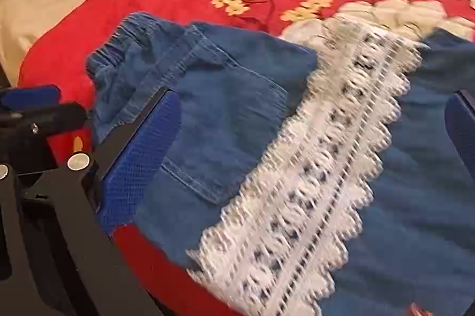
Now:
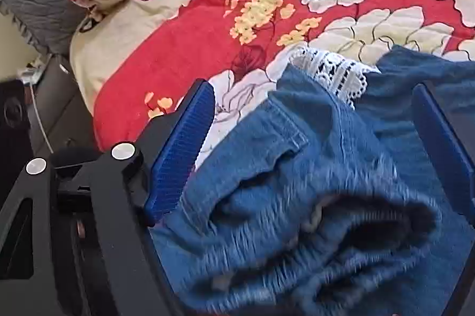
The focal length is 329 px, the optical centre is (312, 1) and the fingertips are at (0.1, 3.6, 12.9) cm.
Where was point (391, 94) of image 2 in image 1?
[443, 68]
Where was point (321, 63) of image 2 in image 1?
[365, 34]
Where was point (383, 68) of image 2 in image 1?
[431, 45]
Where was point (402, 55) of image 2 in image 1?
[444, 37]
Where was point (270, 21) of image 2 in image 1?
out of view
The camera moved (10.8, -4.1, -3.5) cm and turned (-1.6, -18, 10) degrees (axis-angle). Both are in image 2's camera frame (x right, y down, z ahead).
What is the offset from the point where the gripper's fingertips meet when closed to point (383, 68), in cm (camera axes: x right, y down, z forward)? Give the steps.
In image 1: (431, 45)
Lens distortion: small
With the camera's turn undone = (431, 45) rotated by (1.6, 18, -10) degrees = (574, 8)
Disparity in x = 574 - 383 = 191 px
Pixels from centre = 574 - 312 = 262 px
Depth = (focal length × move right - pixels from centre × move ahead) / disparity = (329 × 10.8 - 262 × (-3.5)) / 191 = (3553.2 - (-917)) / 191 = 4470.2 / 191 = 23.4 cm
Right of the camera ≈ 5.2 cm
Down from the camera ≈ 4.9 cm
From the fingertips = (right, down, depth) - fingertips = (5.2, 4.9, 23.4) - (0.1, 3.6, 12.9) = (5.1, 1.3, 10.5) cm
Is that point where the fingertips would close? no
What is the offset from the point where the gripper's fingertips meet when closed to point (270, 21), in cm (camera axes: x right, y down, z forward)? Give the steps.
In image 1: out of view, so can't triangulate
Estimated depth ≈ 38.6 cm
Right of the camera = (x - centre x) × depth / focal length = (270 - 312) × 38.6 / 329 = -4.9 cm
Down from the camera = (y - centre y) × depth / focal length = (21 - 1) × 38.6 / 329 = 2.3 cm
From the fingertips = (right, down, depth) - fingertips = (-4.9, 2.3, 38.6) - (0.1, 3.6, 12.9) = (-5.0, -1.3, 25.7) cm
Is that point where the fingertips would close? no
